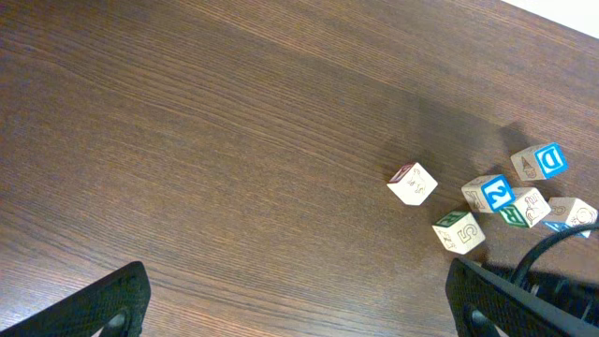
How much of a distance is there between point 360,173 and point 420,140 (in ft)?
0.255

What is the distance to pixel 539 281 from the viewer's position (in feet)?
0.770

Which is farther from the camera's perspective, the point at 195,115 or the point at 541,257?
the point at 541,257

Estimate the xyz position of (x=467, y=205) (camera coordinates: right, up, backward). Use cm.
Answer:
(18.3, -3.9, -33.1)

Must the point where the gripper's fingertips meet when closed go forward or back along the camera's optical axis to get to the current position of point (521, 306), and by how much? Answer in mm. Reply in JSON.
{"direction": "back", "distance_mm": 29}

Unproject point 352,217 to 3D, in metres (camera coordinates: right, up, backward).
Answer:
(0.054, -0.050, -0.315)

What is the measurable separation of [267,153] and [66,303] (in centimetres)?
24.9

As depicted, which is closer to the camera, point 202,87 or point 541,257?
point 202,87

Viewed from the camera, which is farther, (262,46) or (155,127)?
(262,46)

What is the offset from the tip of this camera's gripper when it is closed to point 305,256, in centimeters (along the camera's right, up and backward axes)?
(0.6, -5.4, -21.0)

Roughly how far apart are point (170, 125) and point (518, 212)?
361mm

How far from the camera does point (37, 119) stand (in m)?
0.288

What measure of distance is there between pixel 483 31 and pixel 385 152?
0.629 feet

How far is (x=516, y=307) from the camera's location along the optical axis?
6.7cm

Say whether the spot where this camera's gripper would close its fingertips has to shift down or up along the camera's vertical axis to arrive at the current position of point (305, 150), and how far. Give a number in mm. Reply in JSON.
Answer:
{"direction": "up", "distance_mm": 54}

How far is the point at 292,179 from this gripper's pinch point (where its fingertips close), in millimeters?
217

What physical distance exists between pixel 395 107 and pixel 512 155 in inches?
5.77

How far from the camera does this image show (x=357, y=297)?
30.8cm

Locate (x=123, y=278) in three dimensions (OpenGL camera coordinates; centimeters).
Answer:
(-4.8, -2.9, -8.1)

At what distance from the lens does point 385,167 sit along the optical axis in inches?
12.75

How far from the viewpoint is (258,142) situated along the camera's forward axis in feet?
1.018

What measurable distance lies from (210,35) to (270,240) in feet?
0.722

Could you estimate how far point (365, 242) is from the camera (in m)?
0.314

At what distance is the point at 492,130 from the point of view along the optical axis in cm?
34.3

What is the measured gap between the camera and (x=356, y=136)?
32.3cm
